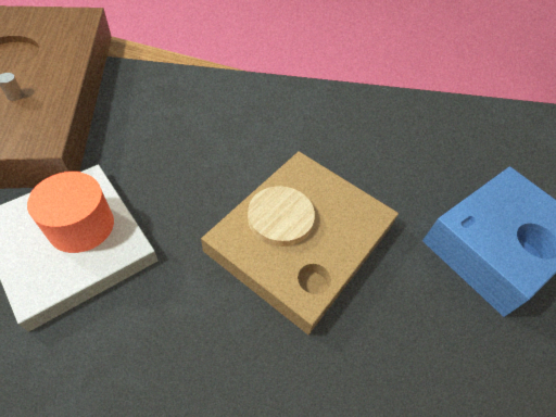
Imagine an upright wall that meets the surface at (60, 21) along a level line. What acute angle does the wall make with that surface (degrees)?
90

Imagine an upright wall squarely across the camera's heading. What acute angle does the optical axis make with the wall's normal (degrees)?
54

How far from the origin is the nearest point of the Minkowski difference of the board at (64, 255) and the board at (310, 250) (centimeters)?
3

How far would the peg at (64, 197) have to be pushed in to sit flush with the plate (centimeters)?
3

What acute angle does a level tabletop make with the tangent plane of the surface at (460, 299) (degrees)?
0

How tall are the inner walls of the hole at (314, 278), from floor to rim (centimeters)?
1

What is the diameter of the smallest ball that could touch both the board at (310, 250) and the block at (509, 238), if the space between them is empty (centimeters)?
2

